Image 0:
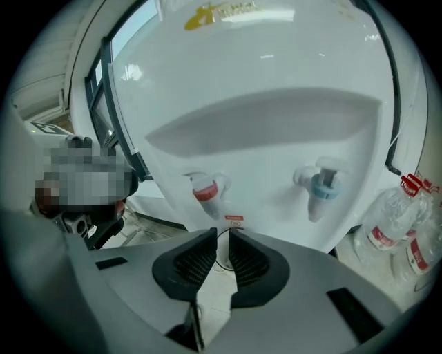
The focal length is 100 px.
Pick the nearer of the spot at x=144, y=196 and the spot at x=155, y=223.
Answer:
The spot at x=144, y=196.
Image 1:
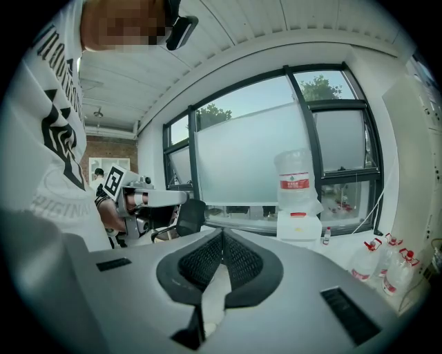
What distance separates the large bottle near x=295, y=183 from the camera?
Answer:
58.7 centimeters.
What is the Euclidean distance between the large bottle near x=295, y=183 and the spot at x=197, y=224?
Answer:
91.9 centimeters.
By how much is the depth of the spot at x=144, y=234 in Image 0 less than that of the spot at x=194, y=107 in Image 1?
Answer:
76.6 centimeters.
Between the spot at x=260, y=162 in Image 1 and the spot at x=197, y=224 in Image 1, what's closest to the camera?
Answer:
The spot at x=197, y=224 in Image 1.
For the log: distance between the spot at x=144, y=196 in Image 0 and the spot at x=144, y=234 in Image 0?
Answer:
48.3 centimeters.
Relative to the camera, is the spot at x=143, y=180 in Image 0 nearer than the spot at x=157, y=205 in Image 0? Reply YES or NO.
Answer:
NO.
